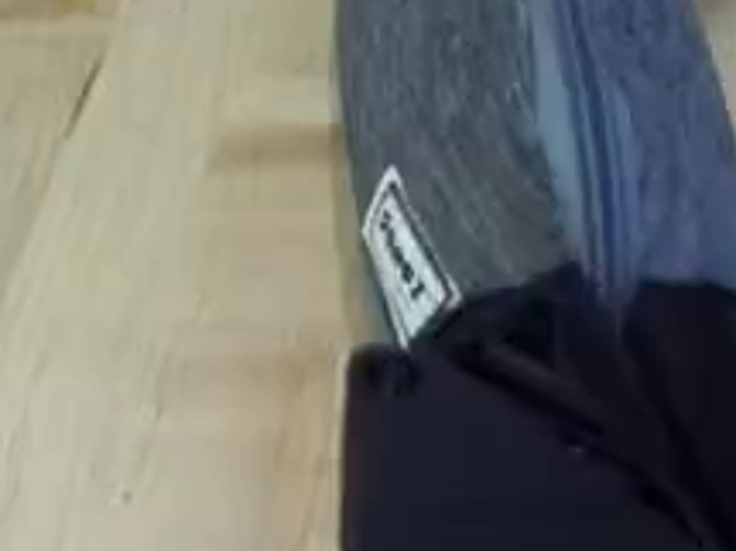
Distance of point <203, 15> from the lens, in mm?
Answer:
380 mm
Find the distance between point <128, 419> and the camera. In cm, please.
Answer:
29.6 cm
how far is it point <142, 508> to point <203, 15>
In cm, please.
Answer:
16.5 cm
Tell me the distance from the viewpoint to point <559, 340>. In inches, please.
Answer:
5.5 in
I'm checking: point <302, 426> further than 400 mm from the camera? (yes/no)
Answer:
no
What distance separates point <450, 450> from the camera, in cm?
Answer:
11.9 cm
